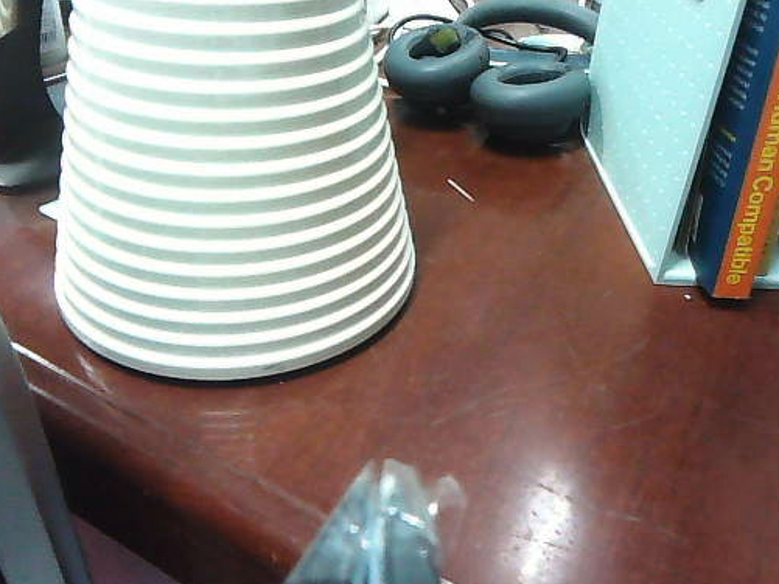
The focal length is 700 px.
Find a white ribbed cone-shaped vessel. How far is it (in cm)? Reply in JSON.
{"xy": [229, 129], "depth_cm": 24.8}
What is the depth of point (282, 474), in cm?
24.4
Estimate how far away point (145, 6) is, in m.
0.237
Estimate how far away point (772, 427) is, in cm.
28.9
